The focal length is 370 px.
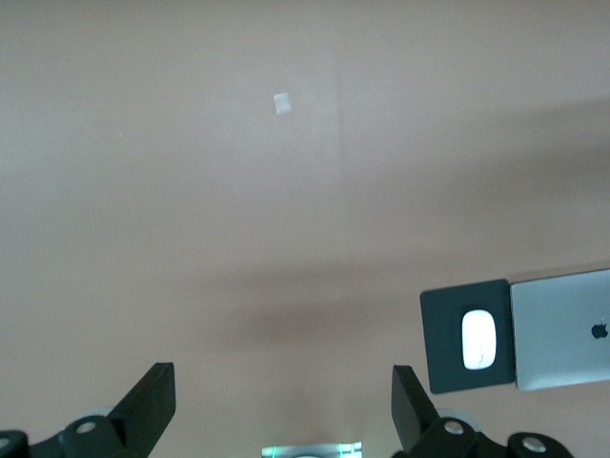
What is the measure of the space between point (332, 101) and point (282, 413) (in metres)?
0.576

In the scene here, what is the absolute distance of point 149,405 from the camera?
126 millimetres

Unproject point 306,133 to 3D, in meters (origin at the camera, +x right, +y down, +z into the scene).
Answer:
(-0.003, -0.168, 0.622)

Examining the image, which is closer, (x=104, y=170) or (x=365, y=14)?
(x=365, y=14)

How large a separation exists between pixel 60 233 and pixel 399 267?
0.604m

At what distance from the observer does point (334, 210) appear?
0.642 m

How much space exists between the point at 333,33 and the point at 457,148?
0.280 meters

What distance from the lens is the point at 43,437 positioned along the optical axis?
706mm

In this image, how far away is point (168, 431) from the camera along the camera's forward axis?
70.5cm

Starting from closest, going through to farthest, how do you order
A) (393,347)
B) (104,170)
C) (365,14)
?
1. (365,14)
2. (104,170)
3. (393,347)

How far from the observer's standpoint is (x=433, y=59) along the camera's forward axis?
60.3 cm

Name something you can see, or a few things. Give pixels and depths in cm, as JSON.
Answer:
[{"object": "mouse", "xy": [478, 341], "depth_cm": 66.5}]

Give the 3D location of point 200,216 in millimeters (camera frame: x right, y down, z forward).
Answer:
(-187, -30, 643)

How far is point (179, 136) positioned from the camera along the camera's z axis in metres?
0.623

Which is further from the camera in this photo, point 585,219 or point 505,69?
point 585,219

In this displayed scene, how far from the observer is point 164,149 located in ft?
2.054

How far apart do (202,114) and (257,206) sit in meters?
0.178

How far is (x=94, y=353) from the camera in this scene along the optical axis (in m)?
0.682
